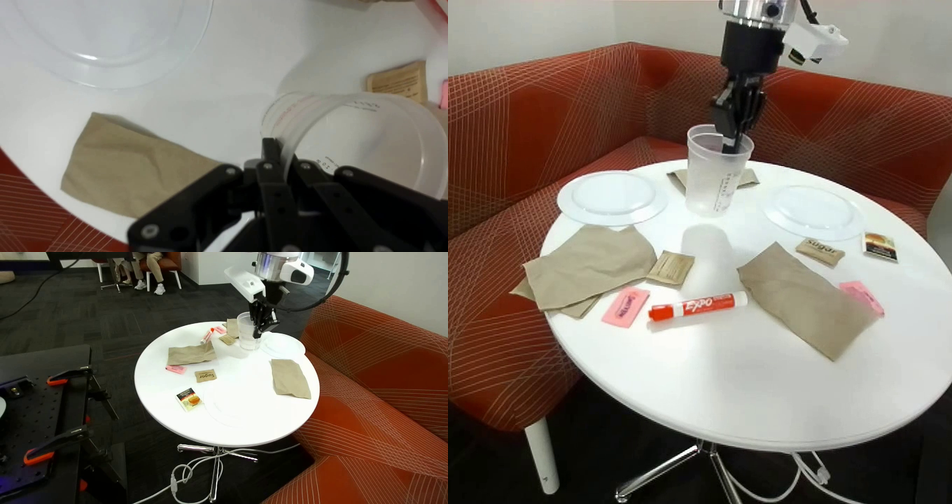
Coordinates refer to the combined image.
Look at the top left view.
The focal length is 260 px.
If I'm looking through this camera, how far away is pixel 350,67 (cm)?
27.0 cm
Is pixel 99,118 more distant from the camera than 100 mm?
yes
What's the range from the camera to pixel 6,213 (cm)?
62.3 cm
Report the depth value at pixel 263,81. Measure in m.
0.265 m
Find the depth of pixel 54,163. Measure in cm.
27.4 cm
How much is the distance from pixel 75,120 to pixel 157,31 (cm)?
12.3 cm
